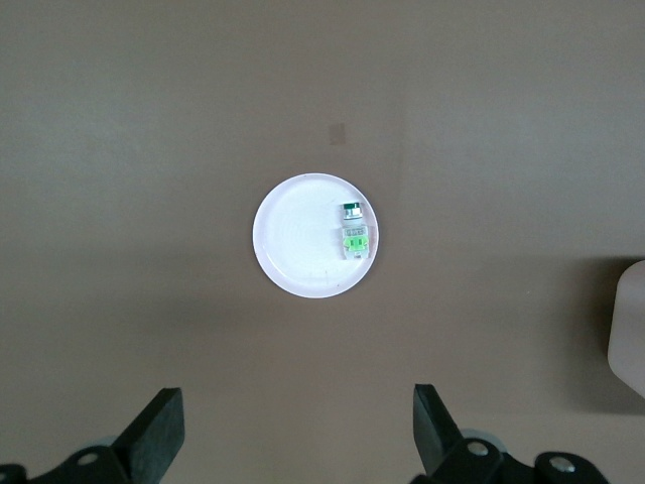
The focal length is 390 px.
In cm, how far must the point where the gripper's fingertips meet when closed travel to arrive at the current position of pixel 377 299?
45.0

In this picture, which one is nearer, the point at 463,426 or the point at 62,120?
the point at 62,120

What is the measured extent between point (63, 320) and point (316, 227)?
429 millimetres

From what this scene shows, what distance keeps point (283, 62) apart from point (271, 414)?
544 millimetres

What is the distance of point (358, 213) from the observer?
563mm

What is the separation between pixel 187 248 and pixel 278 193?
0.539 feet

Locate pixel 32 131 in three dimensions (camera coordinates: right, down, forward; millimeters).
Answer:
(-435, -171, 575)

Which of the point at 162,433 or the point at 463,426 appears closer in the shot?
the point at 162,433

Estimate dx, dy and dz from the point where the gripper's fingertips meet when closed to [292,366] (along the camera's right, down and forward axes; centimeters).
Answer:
(-4.2, 12.9, 45.6)

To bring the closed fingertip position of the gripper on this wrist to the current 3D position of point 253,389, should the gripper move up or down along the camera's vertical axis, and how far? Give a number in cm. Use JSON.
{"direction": "down", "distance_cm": 16.8}

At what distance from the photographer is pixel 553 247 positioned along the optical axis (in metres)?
0.590

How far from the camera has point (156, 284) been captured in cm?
60.5

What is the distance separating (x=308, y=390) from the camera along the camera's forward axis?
24.63 inches

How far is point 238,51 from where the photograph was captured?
55.7 centimetres

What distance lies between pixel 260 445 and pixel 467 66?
0.668m

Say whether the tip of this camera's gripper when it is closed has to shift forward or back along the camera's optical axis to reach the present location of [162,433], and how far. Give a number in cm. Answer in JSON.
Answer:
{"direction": "back", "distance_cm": 3.3}

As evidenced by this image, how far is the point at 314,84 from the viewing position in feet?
1.842

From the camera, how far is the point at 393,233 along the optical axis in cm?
59.0

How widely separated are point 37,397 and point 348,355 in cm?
51.2

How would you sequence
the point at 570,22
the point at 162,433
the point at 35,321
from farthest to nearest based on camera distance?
the point at 35,321
the point at 570,22
the point at 162,433

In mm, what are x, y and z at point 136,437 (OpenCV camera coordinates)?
(-56, 57, 115)

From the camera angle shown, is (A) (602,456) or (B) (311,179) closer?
(B) (311,179)

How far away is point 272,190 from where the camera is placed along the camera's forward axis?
0.584 meters

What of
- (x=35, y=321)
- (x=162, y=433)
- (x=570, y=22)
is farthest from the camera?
(x=35, y=321)

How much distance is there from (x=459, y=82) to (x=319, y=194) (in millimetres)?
257

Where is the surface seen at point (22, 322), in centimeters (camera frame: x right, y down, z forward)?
(-48.2, 12.1, 61.6)

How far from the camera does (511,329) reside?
1.996ft
